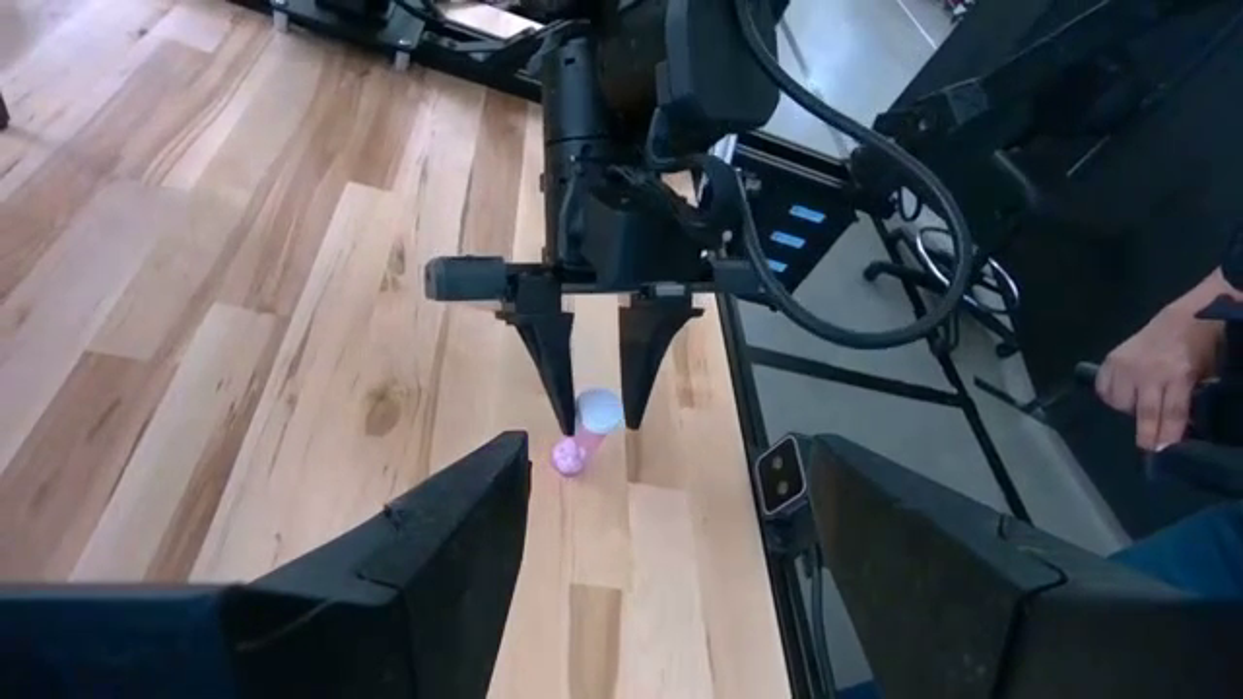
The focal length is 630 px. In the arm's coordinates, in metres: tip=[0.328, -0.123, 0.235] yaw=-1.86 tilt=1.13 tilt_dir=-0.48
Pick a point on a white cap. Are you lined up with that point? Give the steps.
White cap: pixel (603, 414)
Going straight down, the gripper lands: below the image
Gap right in the image ≈ 0.049 m
Gap up in the image ≈ 0.159 m
Image right, in the arm's axes = (cos(yaw), sin(yaw)) = (cos(-1.86), sin(-1.86)) = (-0.285, -0.958)
Image up, in the arm's axes = (-sin(yaw), cos(yaw)) = (0.958, -0.285)
Move = gap right × image right + gap up × image up = 0.049 × (-0.285, -0.958) + 0.159 × (0.958, -0.285) = (0.138, -0.092) m
New position = tip + move = (0.328, -0.123) + (0.138, -0.092) = (0.466, -0.215) m
Distance to move = √(0.138² + (-0.092)²) = 0.166 m
Lined up (within 0.02 m)? 0.166 ≥ 0.02, so no
